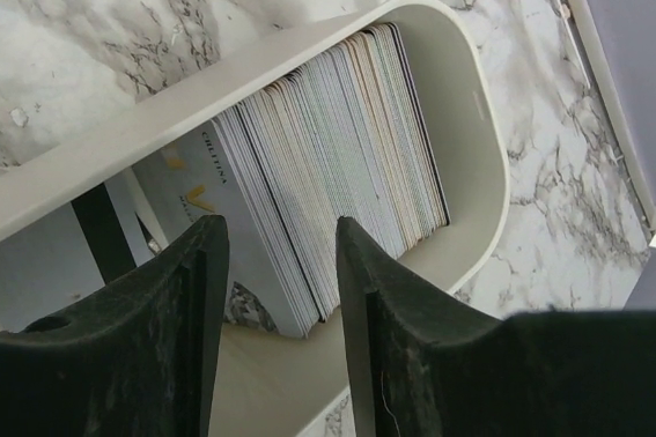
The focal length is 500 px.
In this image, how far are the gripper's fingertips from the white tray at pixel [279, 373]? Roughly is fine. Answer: 5 centimetres
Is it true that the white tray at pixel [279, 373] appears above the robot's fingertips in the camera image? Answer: no
